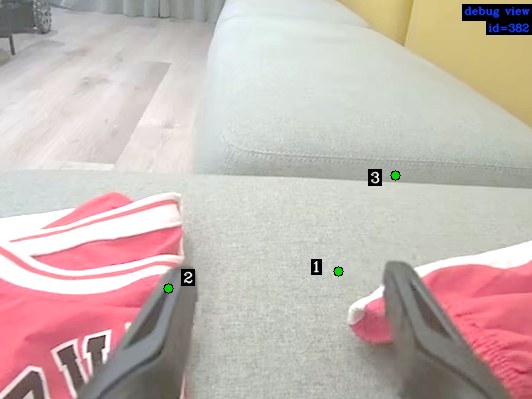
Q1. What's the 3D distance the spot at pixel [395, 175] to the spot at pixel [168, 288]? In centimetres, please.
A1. 58.7 centimetres

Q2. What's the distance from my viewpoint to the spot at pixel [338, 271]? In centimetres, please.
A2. 31.8 centimetres

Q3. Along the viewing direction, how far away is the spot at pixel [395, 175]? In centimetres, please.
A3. 64.5 centimetres

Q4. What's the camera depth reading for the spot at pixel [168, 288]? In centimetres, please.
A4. 9.4 centimetres

